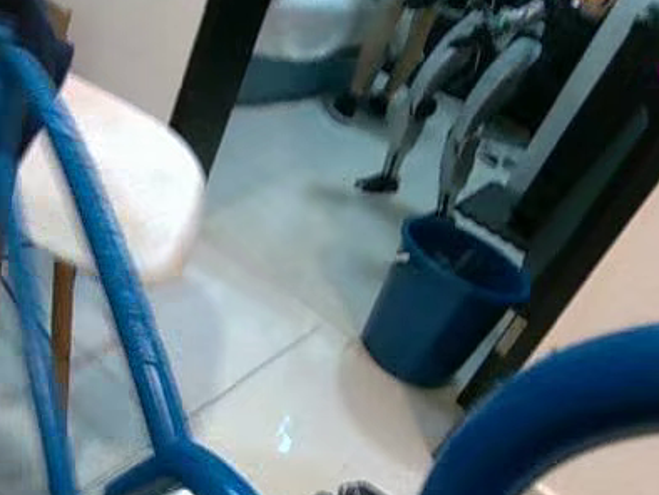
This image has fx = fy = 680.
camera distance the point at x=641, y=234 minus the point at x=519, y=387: 96.2 centimetres
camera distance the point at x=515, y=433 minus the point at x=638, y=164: -92.4 centimetres
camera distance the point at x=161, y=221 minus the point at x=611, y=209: -27.1 centimetres
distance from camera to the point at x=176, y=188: 80.6 centimetres
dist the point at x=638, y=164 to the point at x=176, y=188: 65.1 centimetres
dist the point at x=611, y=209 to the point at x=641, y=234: 5.8 centimetres
